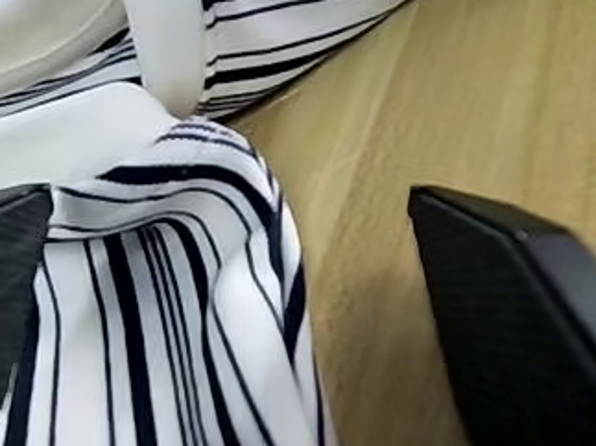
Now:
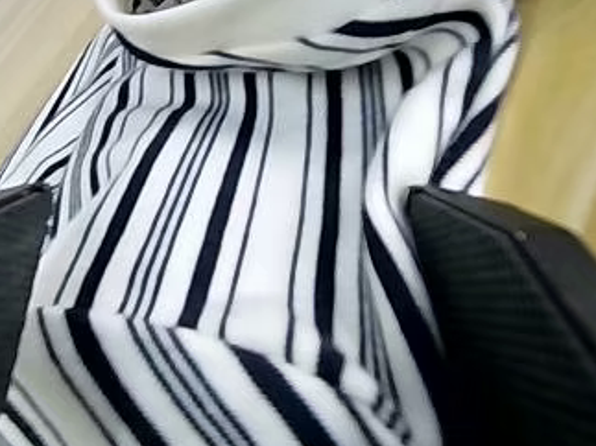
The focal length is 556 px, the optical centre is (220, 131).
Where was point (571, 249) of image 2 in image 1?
on the gripper
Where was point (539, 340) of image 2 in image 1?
on the gripper
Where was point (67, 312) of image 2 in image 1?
out of view
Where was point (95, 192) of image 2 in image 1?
out of view
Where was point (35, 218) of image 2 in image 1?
on the gripper
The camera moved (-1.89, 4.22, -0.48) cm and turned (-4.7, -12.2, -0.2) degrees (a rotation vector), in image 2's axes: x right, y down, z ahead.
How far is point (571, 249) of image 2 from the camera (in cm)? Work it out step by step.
In image 1: it moves with the camera, so can't triangulate
Depth by eye ≈ 6.6 cm
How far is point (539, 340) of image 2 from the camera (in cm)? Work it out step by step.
In image 1: it moves with the camera, so can't triangulate
Depth by eye ≈ 6.1 cm
